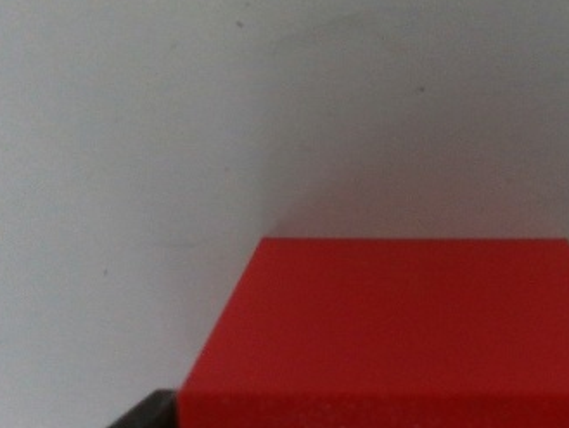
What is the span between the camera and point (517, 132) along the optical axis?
11.7 centimetres

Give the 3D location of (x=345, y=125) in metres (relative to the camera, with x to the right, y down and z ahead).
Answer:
(0.009, -0.014, 0.120)

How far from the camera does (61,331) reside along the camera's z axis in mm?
135

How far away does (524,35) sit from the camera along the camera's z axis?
11.3cm

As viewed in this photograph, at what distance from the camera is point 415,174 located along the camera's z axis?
0.395 feet

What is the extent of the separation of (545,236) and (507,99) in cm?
2.2

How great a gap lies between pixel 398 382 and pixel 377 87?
5.2 cm

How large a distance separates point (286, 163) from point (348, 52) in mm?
19

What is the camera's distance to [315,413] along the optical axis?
0.08 m

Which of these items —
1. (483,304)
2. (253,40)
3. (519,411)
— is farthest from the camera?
(253,40)

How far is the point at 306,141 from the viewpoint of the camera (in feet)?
0.40

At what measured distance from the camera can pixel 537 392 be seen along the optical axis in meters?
0.08

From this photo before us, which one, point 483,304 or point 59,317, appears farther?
point 59,317

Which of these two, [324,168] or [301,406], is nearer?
[301,406]

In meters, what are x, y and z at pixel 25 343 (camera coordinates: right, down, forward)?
(-0.043, 0.022, 0.137)

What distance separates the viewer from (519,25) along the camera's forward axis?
0.371 ft

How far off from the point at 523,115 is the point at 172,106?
54mm

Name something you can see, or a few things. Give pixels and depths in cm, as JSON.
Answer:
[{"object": "cube", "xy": [417, 382], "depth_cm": 8.1}]
